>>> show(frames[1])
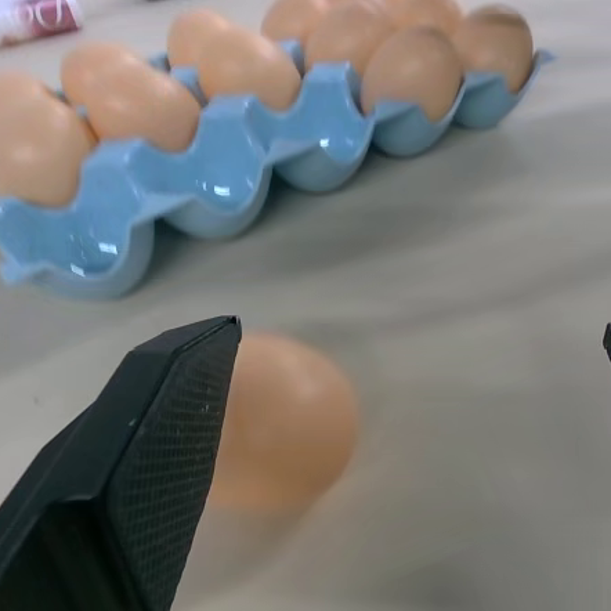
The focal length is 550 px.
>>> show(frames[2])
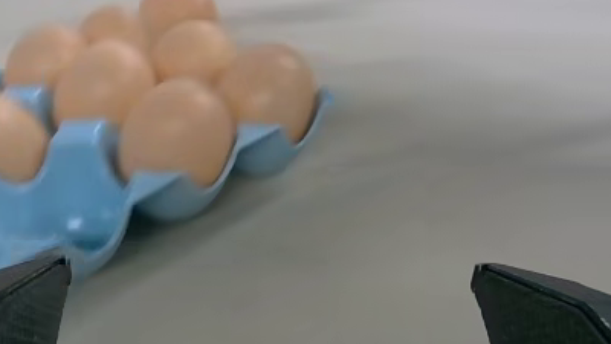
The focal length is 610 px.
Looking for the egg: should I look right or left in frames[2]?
Left

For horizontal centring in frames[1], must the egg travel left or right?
Left

